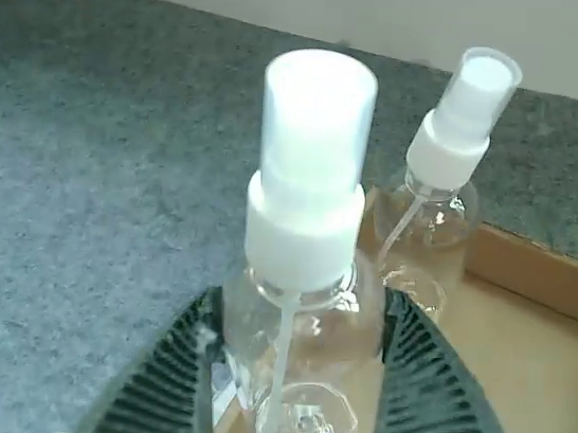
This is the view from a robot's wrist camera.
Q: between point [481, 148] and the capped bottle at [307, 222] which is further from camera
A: point [481, 148]
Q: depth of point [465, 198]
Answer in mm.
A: 175 mm
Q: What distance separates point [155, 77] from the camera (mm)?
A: 381 mm
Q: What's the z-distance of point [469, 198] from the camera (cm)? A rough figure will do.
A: 18 cm
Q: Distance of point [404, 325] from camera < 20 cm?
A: yes
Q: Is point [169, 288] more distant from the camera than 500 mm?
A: no
